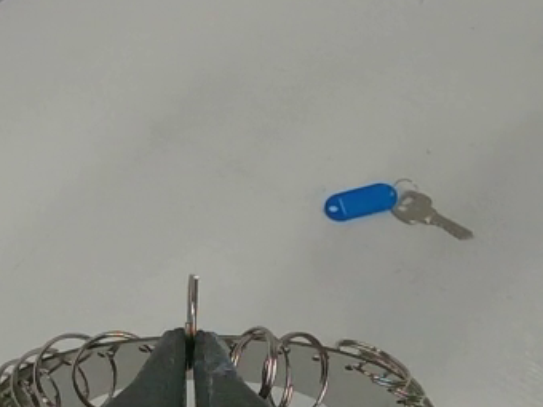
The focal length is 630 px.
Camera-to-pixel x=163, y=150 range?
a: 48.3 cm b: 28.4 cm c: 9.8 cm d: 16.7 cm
a
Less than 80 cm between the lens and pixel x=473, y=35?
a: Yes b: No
a
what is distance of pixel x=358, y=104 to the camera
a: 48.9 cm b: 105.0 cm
a
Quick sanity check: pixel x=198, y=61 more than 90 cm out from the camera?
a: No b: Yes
a
